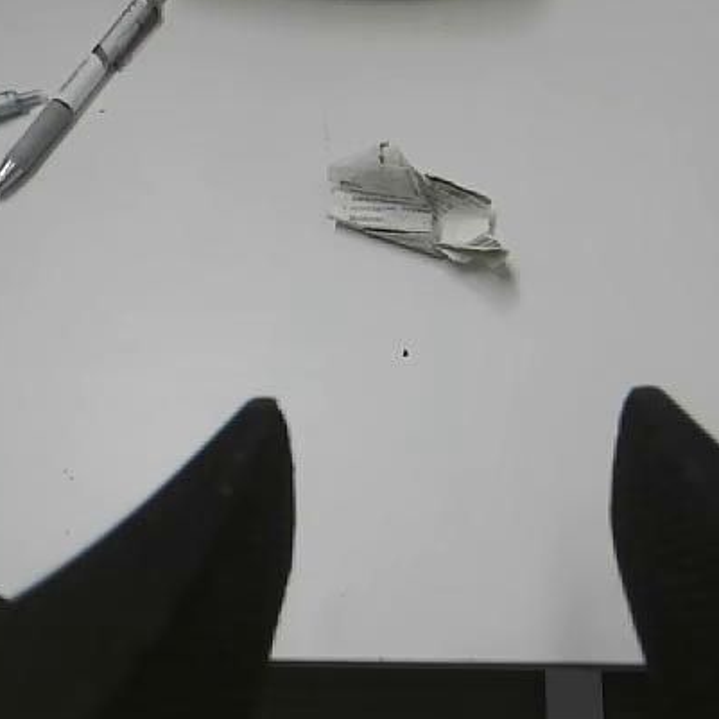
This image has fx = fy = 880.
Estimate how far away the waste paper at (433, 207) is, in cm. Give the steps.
Actual size ≈ 7.9 cm
Opposite edges: (329, 173), (495, 228)
Apparent size = √((495 - 329)² + (228 - 173)²) = 175 px
Depth = focal length · actual size / apparent size = 880 · 7.9 / 175 = 39.7 cm
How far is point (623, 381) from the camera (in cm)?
35.8
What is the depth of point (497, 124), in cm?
42.9
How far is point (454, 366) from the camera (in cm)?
35.9
